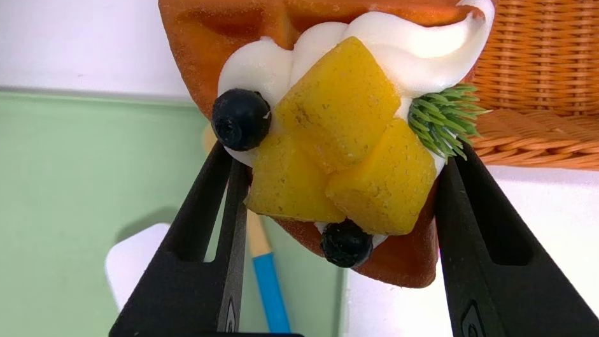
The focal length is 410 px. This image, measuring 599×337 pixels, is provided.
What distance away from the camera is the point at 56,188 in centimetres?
33.1

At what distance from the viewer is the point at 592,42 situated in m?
0.27

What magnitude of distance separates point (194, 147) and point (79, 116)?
10.1cm

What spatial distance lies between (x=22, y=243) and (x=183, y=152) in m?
0.15

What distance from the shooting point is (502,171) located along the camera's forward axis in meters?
0.29

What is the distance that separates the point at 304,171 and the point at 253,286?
233mm

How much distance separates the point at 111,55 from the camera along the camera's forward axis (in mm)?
333

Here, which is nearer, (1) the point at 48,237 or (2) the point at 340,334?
(2) the point at 340,334

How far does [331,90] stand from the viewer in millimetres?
85

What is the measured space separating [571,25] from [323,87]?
0.27 m

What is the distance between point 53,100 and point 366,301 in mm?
293

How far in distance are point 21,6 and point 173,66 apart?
0.502ft

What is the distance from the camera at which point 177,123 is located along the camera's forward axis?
1.049 feet

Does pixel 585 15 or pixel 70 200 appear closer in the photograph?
pixel 585 15

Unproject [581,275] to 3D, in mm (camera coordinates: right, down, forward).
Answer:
(192, 73, 281)

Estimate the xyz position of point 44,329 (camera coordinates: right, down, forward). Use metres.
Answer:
(-0.202, 0.127, 0.330)

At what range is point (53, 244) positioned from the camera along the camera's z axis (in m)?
0.33

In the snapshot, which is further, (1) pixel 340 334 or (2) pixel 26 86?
(2) pixel 26 86

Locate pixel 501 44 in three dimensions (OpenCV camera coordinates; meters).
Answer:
(0.138, -0.085, 0.277)

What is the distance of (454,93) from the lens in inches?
3.89

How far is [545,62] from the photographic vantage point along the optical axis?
0.27 metres
